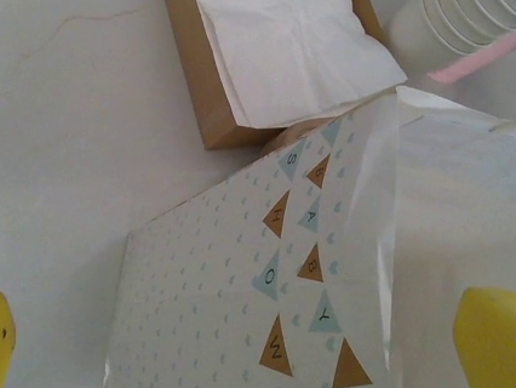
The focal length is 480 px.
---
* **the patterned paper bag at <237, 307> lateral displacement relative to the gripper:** 0.2 centimeters to the right.
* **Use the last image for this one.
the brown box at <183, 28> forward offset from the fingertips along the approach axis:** 35.5 centimeters.
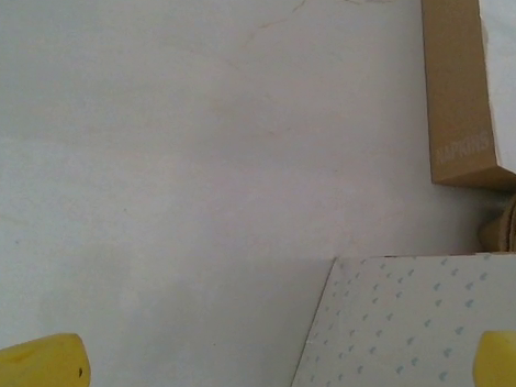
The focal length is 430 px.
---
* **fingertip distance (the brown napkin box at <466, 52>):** 27.2 centimeters.
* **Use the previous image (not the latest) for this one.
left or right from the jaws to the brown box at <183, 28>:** Left.
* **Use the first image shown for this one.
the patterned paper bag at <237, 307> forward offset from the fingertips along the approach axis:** 5.9 centimeters.
